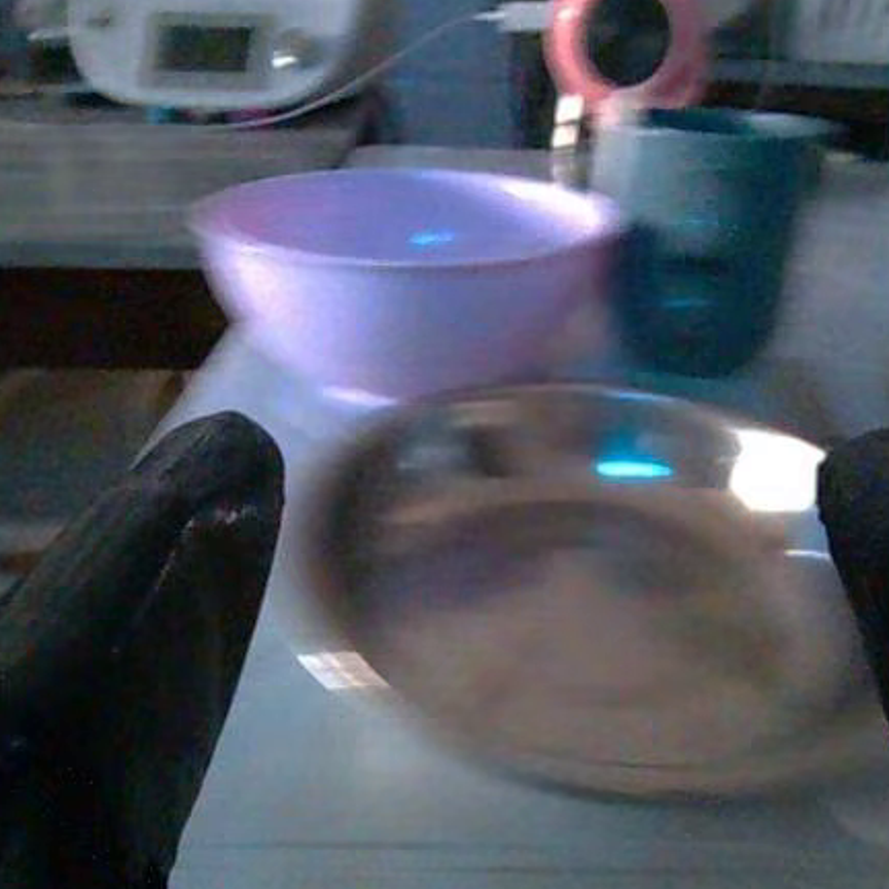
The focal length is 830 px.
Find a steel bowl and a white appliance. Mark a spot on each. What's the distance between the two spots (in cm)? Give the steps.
Steel bowl: at (581, 575), depth ≈ 20.7 cm
White appliance: at (192, 19), depth ≈ 79.7 cm
Difference across the image ≈ 51.9 cm
Depth difference = 79.7 - 20.7 = 59.0 cm
Total distance = sqrt(difference across the image^2 + depth difference^2) = sqrt(51.9^2 + 59.0^2) = 78.6 cm
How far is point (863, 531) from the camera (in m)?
0.087
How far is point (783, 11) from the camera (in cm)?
74.7
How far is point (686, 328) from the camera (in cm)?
29.9
